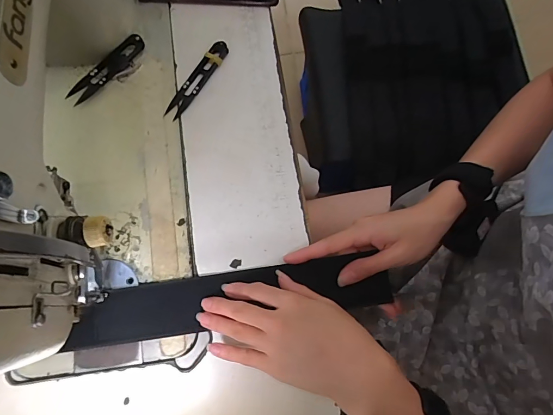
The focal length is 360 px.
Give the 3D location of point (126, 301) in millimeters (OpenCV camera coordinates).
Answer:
(-142, 89, 342)

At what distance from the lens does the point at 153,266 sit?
355mm

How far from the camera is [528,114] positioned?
0.360 metres

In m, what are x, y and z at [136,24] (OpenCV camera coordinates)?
(-0.157, -0.204, 0.404)

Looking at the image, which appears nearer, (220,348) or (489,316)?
(220,348)

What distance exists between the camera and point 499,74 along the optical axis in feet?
2.748

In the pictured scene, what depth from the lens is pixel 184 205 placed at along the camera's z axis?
14.55 inches

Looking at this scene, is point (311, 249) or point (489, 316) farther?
point (489, 316)

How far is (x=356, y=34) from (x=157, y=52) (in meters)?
0.650

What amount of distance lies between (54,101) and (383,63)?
2.424 ft

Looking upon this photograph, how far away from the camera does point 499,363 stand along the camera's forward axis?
1.382 feet

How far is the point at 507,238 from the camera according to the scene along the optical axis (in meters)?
0.430

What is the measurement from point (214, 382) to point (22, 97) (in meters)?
0.268

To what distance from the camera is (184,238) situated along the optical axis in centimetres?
36.2

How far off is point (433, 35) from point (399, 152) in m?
0.294

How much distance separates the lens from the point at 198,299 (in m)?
0.342

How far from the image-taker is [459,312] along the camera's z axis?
465mm

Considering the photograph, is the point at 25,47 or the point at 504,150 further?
the point at 504,150

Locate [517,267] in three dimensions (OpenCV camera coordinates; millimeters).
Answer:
(264, 66, 395)

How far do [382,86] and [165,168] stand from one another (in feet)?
2.188

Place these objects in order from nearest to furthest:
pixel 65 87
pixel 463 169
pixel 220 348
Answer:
pixel 220 348, pixel 463 169, pixel 65 87

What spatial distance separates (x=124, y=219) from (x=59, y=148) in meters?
0.102

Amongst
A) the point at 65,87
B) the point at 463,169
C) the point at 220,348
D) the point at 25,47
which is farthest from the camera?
the point at 65,87
